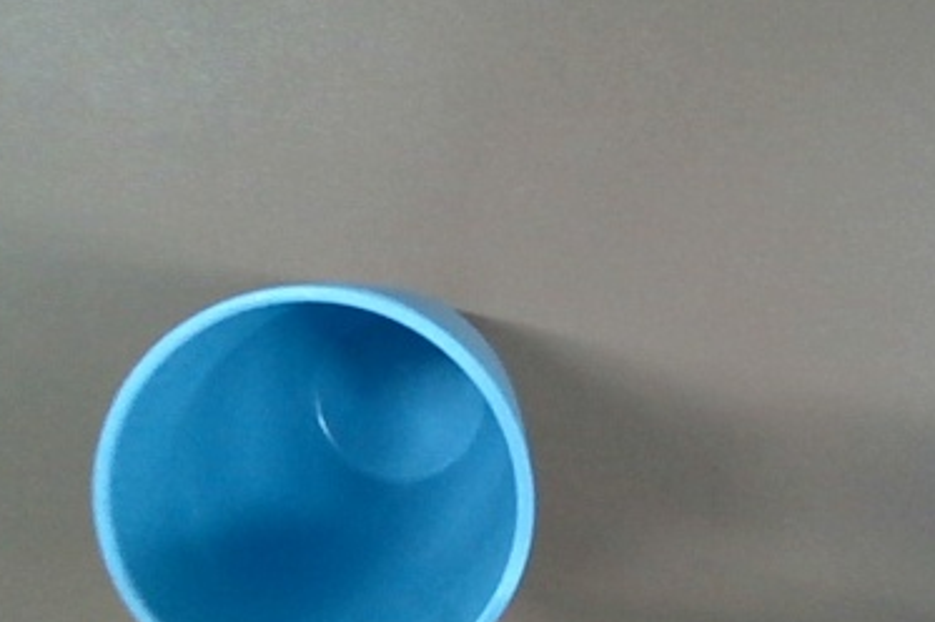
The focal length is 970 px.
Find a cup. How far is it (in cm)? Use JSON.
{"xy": [317, 485], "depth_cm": 26.6}
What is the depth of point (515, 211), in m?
0.269
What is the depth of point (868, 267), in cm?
27.0
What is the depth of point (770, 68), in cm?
26.3
